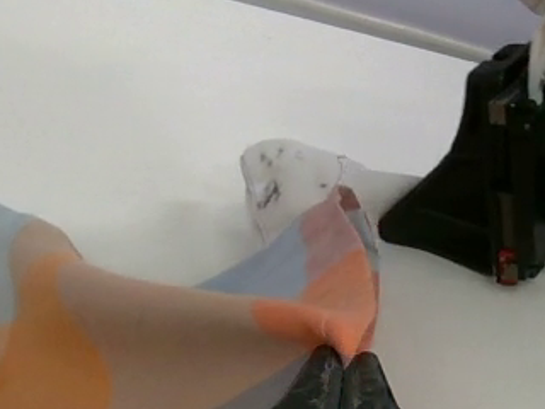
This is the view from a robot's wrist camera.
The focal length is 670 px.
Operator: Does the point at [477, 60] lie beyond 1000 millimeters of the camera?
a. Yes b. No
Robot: b. No
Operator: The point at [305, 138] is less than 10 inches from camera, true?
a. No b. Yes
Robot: a. No
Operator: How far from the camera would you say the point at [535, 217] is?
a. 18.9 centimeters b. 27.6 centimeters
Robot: b. 27.6 centimeters
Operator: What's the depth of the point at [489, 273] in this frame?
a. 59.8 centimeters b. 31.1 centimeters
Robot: b. 31.1 centimeters
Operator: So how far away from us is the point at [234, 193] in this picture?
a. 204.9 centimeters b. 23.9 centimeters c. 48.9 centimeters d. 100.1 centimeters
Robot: c. 48.9 centimeters
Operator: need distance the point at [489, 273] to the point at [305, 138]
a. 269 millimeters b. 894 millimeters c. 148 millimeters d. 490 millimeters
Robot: a. 269 millimeters
